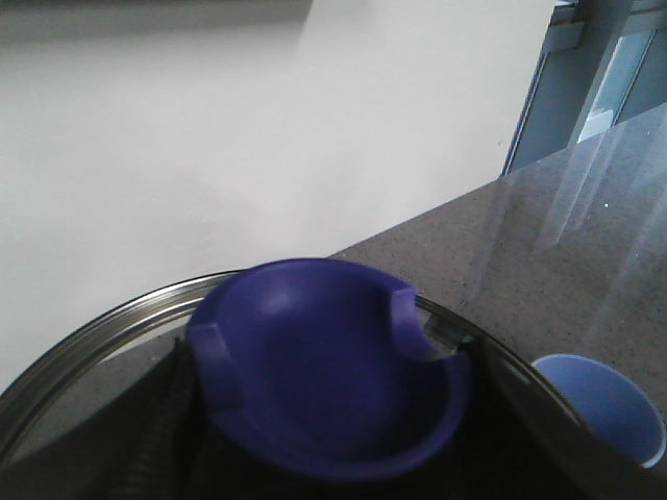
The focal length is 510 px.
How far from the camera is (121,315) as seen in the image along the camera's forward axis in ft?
0.55

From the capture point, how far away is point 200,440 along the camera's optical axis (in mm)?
107

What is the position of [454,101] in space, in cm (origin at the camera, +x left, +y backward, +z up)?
(-13.7, -58.4, 14.5)

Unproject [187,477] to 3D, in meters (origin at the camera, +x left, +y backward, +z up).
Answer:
(0.028, -0.099, -0.047)

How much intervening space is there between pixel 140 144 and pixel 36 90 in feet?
0.23

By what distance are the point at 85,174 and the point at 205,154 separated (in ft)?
0.29

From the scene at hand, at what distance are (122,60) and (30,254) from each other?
0.448 feet

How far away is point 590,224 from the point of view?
0.68m

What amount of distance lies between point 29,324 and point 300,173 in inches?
9.48

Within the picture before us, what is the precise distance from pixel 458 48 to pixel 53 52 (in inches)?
15.42

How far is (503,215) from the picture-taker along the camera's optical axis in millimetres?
671

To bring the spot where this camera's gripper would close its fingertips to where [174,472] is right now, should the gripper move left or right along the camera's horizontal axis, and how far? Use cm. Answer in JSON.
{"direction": "left", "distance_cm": 2.8}

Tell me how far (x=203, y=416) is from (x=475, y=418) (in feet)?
0.18

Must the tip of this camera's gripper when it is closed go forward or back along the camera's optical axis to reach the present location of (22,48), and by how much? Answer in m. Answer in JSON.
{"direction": "forward", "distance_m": 0.164}

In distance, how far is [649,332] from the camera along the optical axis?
20.47 inches

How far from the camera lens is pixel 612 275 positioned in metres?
0.59

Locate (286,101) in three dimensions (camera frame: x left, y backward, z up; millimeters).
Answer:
(39, -420, 104)

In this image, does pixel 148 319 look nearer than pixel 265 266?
No

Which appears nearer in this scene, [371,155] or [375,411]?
[375,411]

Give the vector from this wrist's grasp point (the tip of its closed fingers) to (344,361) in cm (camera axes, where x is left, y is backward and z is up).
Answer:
(-0.3, -0.2, 0.3)

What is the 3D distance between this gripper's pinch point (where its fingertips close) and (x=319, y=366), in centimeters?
0.4

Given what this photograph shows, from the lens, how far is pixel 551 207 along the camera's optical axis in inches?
27.64

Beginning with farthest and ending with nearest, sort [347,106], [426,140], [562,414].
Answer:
[426,140] > [347,106] > [562,414]

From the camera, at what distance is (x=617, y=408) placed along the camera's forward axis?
1.084 feet

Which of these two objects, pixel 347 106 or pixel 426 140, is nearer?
pixel 347 106

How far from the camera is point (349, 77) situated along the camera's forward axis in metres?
0.46

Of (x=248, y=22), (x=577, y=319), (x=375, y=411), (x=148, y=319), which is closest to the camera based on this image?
(x=375, y=411)
